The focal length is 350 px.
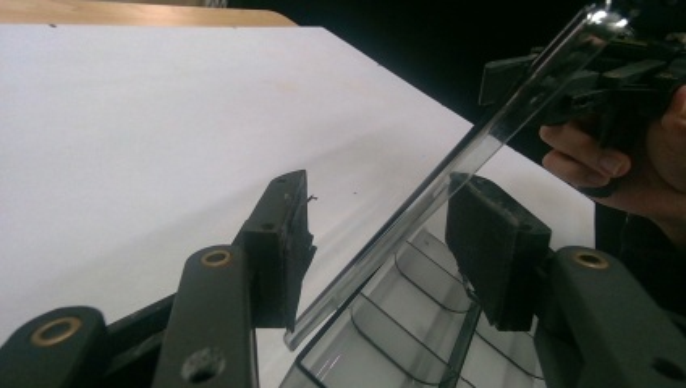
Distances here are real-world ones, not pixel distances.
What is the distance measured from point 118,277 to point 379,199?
191 mm

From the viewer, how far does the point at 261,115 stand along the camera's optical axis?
32.5cm

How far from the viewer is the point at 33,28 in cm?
28.7

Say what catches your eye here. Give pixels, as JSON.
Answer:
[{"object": "tilted lid", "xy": [476, 146]}]

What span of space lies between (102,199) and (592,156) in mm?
307

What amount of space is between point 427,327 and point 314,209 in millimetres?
109

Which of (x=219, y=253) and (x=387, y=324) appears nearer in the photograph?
(x=219, y=253)

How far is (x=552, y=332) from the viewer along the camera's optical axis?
6.9 centimetres

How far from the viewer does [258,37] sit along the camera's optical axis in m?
0.455

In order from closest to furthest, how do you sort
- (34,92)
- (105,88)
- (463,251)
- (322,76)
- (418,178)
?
(463,251)
(34,92)
(105,88)
(418,178)
(322,76)

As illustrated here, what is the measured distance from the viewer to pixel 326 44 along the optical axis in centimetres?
54.7

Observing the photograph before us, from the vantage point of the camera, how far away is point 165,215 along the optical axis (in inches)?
7.99

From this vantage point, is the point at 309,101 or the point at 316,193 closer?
the point at 316,193

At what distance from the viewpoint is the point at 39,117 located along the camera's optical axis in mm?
223

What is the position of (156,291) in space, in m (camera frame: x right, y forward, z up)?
(-0.090, 0.168, -0.047)

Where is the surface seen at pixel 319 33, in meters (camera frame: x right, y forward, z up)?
(-0.039, 0.574, 0.264)

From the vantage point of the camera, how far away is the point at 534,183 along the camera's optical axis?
0.442 meters

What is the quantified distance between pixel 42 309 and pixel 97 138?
4.88 inches
